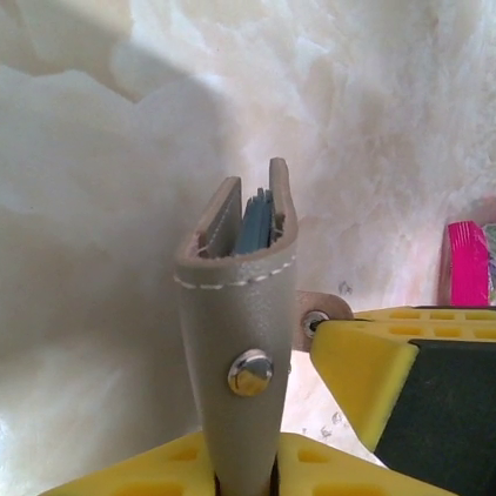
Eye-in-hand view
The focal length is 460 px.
How far must the end effector travel sideways and vertically to aim directly at the round shiny snap stud at (250, 372) in mm? 0 mm right and 35 mm up
